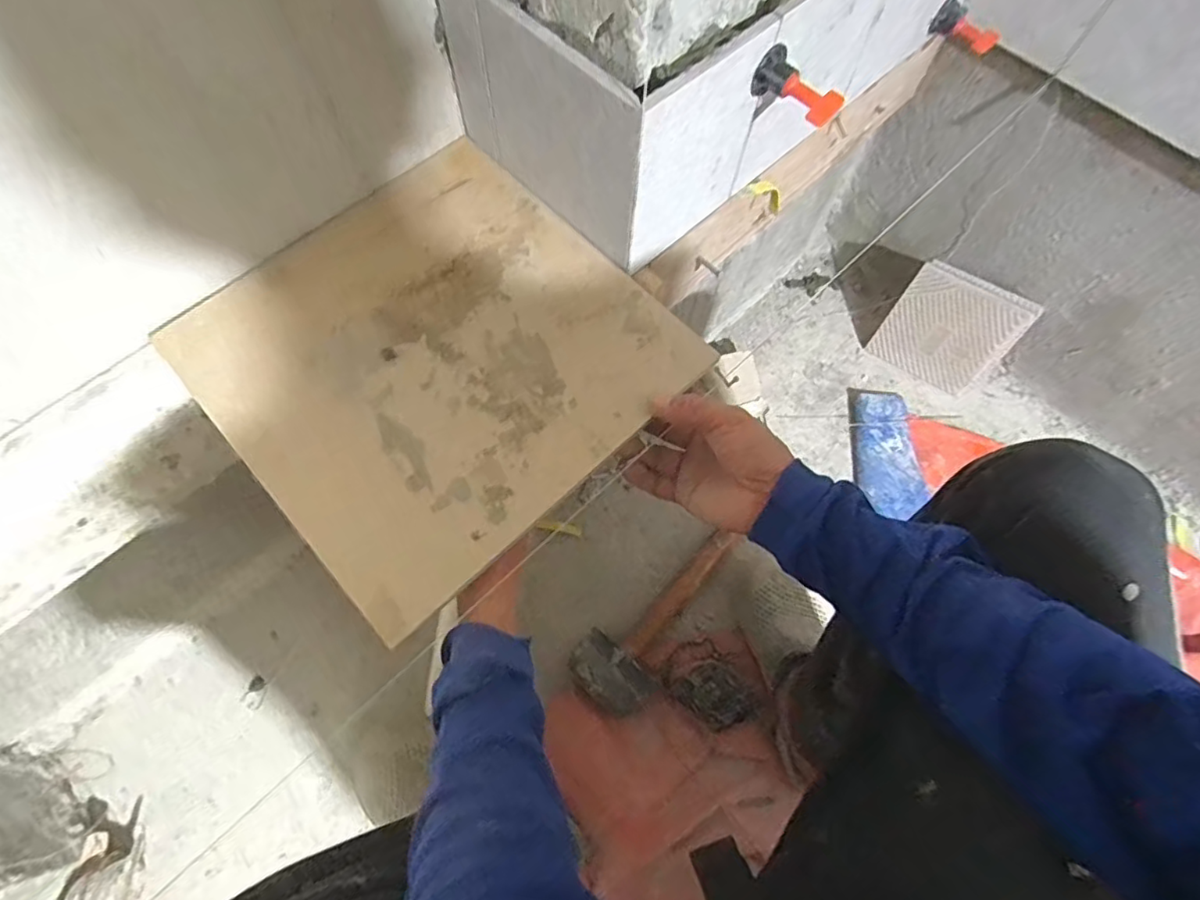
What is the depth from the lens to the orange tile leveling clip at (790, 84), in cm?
38.9
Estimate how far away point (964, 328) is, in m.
0.797
